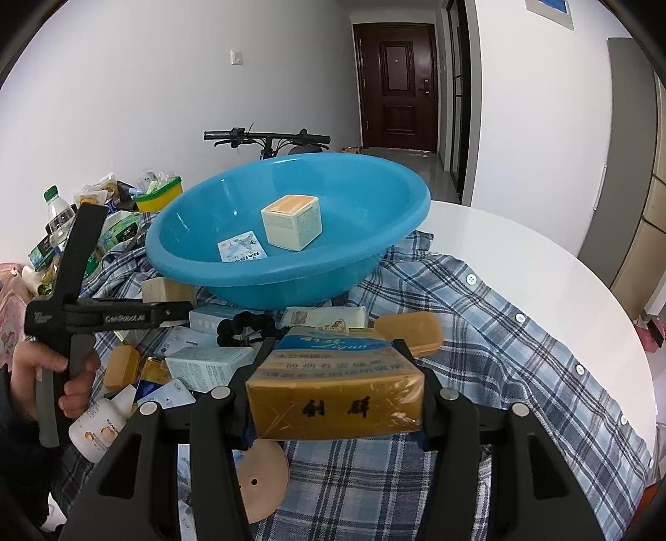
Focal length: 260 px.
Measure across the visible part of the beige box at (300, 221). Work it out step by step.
Real size ~ 8.0 cm
Opposite edges: (264, 226), (321, 219)
Size in the image = sqrt((321 - 264)**2 + (226 - 219)**2) = 57 px
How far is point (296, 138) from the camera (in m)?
0.86
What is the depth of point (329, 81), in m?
2.13
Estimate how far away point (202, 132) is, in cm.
92.5
